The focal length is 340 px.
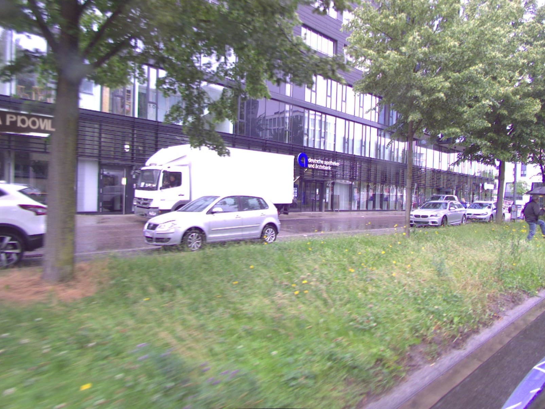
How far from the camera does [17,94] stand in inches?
193

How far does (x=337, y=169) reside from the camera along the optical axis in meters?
28.3

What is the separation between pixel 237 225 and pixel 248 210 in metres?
1.07

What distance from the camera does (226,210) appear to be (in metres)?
9.80

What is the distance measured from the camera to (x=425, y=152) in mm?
40036

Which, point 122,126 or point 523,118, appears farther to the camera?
point 122,126

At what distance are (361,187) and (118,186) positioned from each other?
70.1ft

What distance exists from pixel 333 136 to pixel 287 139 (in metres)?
5.32

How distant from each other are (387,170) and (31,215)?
2919 centimetres

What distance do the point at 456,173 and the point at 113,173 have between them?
4191 centimetres

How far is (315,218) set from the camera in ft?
68.5

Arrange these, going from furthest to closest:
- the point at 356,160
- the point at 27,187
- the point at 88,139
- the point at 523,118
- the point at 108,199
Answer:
the point at 356,160 > the point at 108,199 > the point at 88,139 > the point at 27,187 > the point at 523,118

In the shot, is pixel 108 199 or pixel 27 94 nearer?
pixel 27 94

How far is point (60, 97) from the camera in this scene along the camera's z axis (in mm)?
4496

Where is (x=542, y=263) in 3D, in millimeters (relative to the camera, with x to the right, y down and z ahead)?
(5385, 1139, 6738)

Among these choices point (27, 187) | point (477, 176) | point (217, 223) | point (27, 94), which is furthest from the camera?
point (477, 176)

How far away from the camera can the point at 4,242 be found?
19.6 feet

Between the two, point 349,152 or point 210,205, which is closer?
point 210,205

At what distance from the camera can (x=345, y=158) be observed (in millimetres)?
29968

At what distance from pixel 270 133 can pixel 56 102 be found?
2031cm

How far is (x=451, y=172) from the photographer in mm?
43809

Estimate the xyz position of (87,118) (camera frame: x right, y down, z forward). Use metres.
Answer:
(-8.94, -4.00, 16.33)

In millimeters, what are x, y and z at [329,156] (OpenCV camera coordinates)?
(4831, -3895, 28515)
